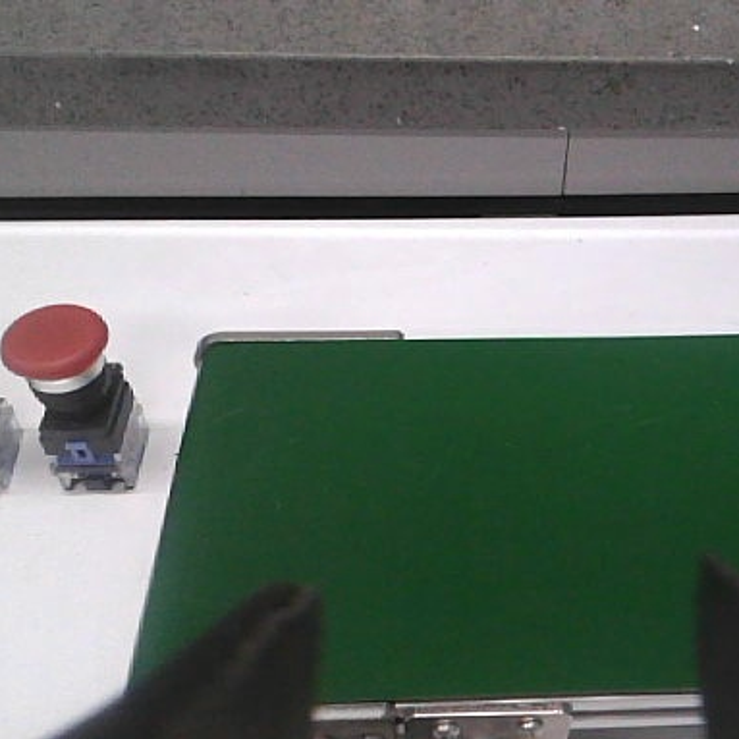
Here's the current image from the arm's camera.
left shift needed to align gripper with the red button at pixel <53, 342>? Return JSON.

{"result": true}

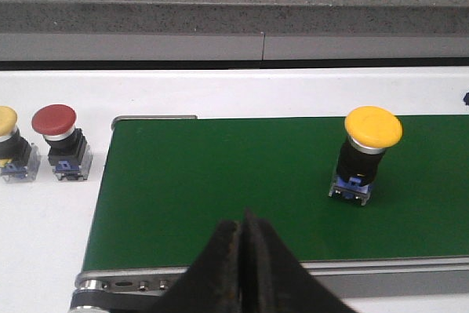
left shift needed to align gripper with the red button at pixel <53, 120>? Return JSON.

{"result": true}

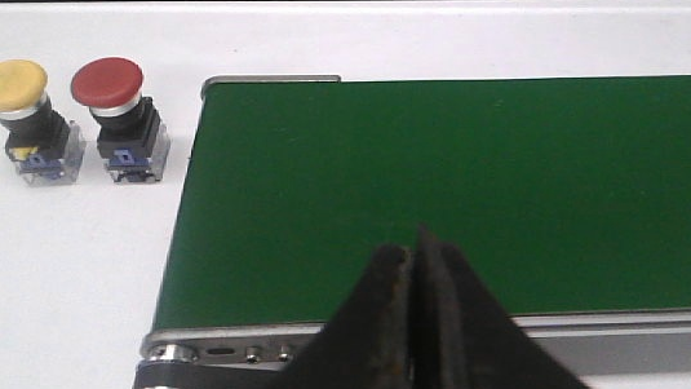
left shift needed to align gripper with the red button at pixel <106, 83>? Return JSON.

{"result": true}

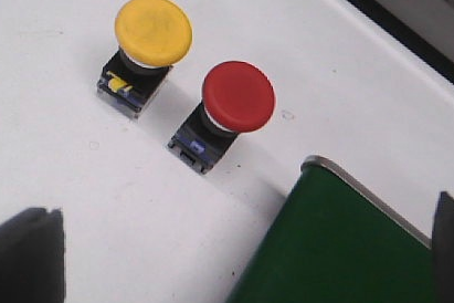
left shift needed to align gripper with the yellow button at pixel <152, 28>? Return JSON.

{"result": true}

